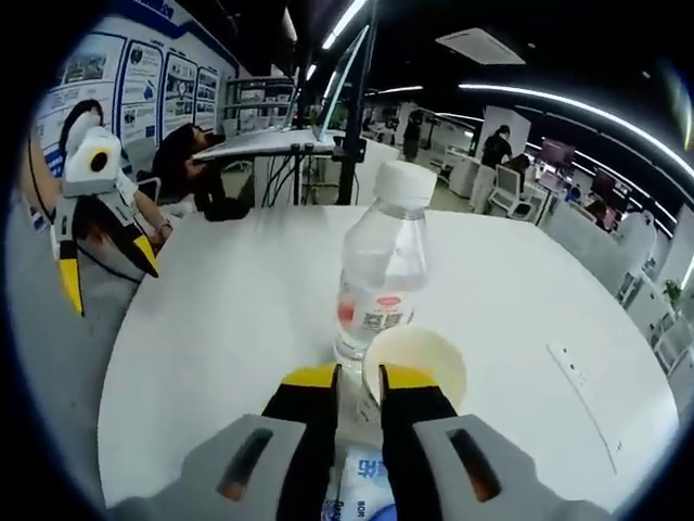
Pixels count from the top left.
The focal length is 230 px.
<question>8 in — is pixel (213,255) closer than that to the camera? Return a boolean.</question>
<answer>False</answer>
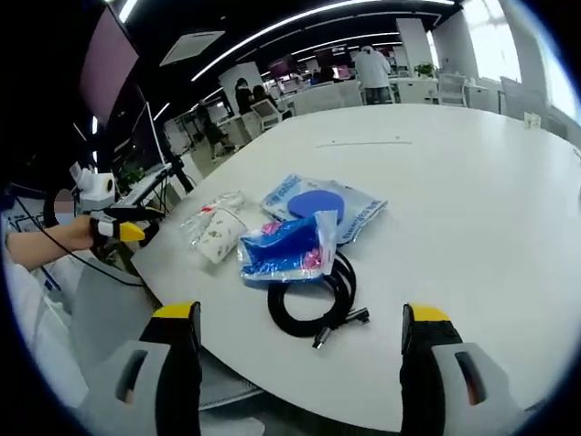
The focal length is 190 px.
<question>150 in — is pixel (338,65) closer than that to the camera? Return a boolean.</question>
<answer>True</answer>
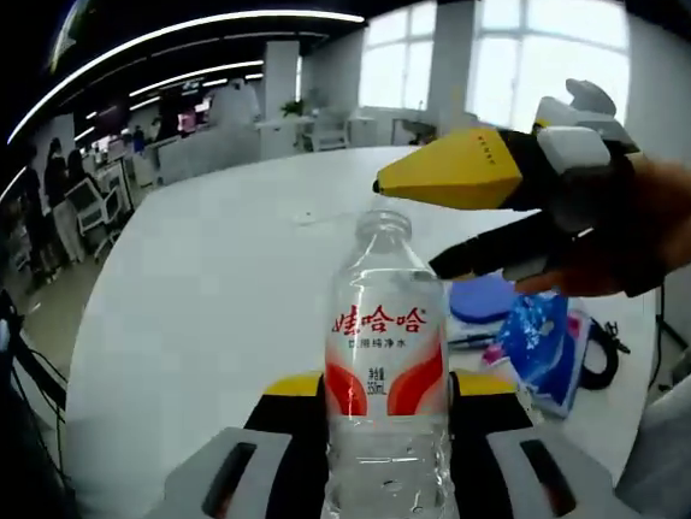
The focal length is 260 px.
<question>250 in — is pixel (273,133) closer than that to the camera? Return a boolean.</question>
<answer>True</answer>
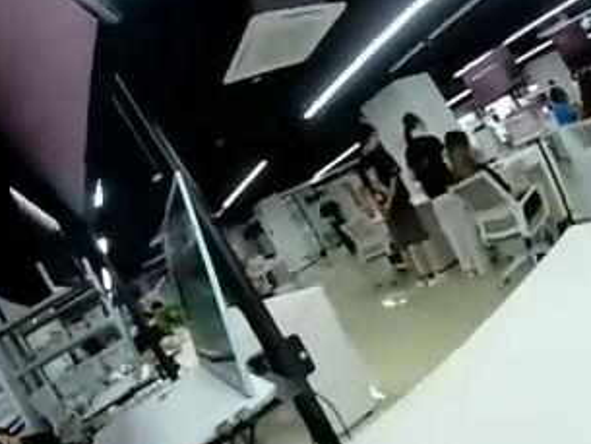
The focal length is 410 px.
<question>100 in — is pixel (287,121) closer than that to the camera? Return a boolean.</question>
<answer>False</answer>
